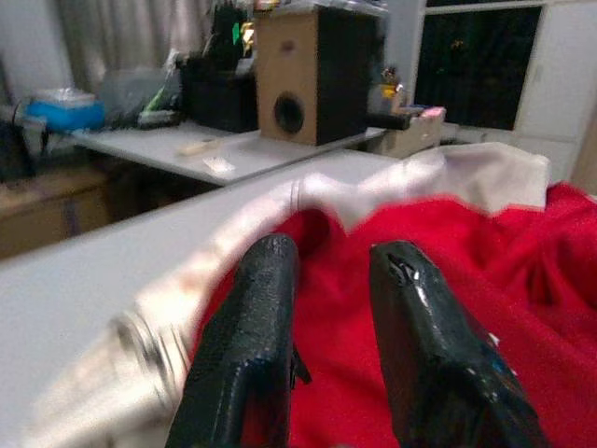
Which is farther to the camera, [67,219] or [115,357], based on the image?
[67,219]

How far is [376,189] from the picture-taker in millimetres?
352

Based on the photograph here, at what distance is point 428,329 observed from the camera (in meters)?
0.064

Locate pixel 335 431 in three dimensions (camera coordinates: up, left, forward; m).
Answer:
(-0.087, -0.016, 0.160)

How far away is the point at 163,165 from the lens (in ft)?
2.924

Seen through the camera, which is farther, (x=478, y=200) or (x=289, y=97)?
(x=289, y=97)

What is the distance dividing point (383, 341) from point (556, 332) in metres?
0.158

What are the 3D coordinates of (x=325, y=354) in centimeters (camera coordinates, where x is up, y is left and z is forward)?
(-6.7, -1.4, 19.8)

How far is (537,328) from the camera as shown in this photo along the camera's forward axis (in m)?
0.177

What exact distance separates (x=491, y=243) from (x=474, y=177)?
13.3 cm

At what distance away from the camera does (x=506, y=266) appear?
0.812 ft

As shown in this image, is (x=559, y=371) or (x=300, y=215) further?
(x=300, y=215)

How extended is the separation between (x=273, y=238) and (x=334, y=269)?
0.167 meters

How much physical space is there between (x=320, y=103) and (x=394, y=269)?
2.998 feet

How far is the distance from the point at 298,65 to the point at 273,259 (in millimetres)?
921

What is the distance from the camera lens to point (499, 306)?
19.6cm

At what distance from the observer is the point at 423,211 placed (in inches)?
12.66

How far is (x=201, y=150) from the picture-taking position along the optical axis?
944mm

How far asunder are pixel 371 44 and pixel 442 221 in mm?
827

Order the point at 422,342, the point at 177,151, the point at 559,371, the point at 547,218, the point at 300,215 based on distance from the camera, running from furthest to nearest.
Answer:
the point at 177,151
the point at 547,218
the point at 300,215
the point at 559,371
the point at 422,342

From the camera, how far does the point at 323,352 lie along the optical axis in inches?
7.84

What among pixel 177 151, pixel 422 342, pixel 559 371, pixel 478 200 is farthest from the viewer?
pixel 177 151

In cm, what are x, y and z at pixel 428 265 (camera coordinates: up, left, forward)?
(-0.8, -2.8, 8.0)
